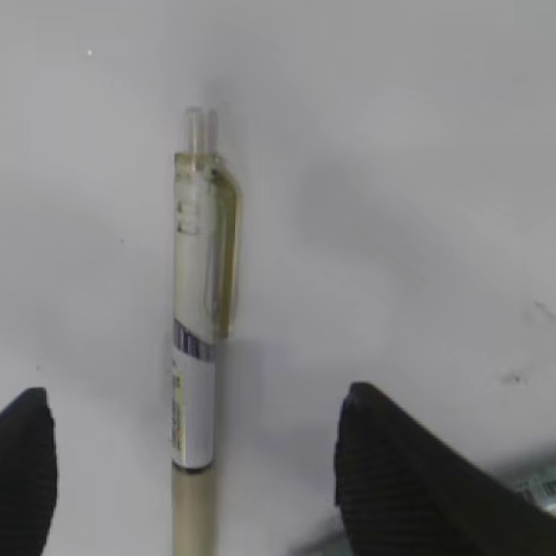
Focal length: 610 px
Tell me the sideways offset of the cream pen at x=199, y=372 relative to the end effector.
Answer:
right by 0.003 m
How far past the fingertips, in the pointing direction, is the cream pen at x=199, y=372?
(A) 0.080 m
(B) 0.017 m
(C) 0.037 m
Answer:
(C)
